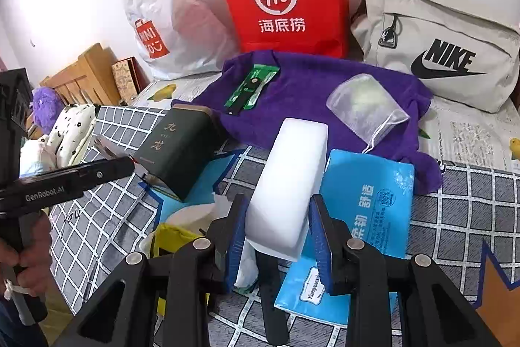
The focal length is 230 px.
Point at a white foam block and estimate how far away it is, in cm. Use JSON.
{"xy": [276, 224], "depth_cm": 10.7}
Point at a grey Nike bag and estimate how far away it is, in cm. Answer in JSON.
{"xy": [438, 37], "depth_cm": 27.3}
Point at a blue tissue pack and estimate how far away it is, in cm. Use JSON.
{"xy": [365, 190], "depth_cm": 18.2}
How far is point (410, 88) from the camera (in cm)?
30.6
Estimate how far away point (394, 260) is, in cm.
7.1
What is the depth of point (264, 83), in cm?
40.6
